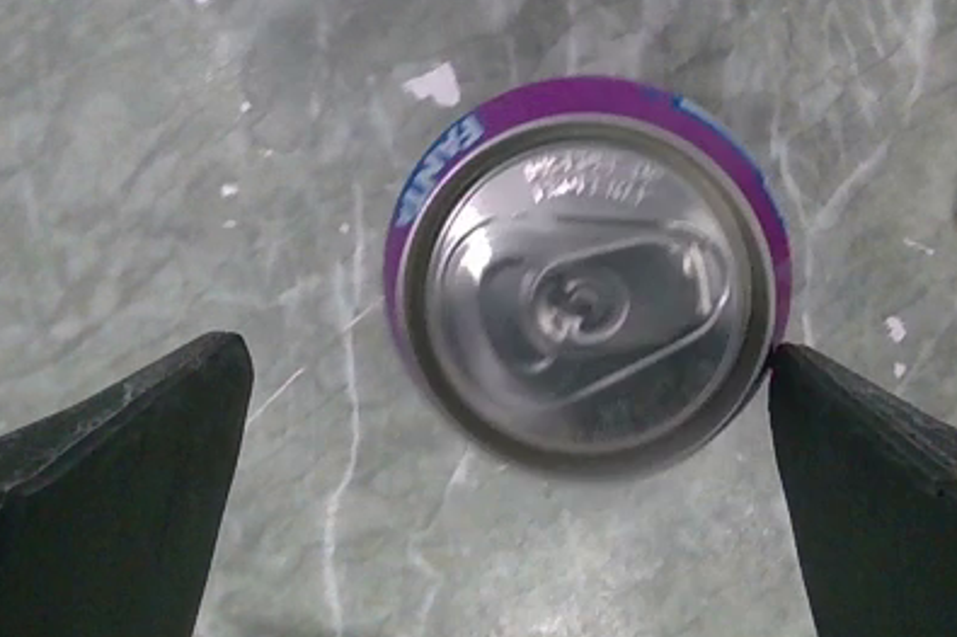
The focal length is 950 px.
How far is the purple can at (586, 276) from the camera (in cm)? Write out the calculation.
Physical size ≈ 6.1 cm
Opposite edges: (384, 276), (791, 276)
Size in pixels = 791 - 384 = 407 px
Depth = focal length * physical size / size in pixels = 950 * 6.1 / 407 = 14.2 cm
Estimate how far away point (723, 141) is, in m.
0.14
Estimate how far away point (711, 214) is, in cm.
13.4
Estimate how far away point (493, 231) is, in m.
0.14
